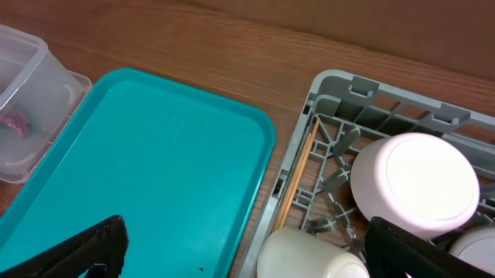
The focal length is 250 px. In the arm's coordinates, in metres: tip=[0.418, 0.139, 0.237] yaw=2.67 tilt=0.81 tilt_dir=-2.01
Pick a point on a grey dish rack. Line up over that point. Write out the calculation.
Grey dish rack: at (358, 105)
Where the gripper would land: (250, 235)
Error right in the image ~ 0.135 m
Error up in the image ~ 0.155 m
Image right, in the arm's axes = (cos(yaw), sin(yaw)) = (cos(2.67), sin(2.67)) = (-0.891, 0.454)
Image up, in the arm's axes = (-sin(yaw), cos(yaw)) = (-0.454, -0.891)
Move = error right * image right + error up * image up = 0.135 * (-0.891, 0.454) + 0.155 * (-0.454, -0.891) = (-0.191, -0.077) m
Target = tip + move = (0.418, 0.139) + (-0.191, -0.077) = (0.227, 0.062) m
Length of the move = sqrt((-0.191)**2 + (-0.077)**2) = 0.206 m
Lined up already (within 0.02 m)? 0.206 >= 0.02, so no
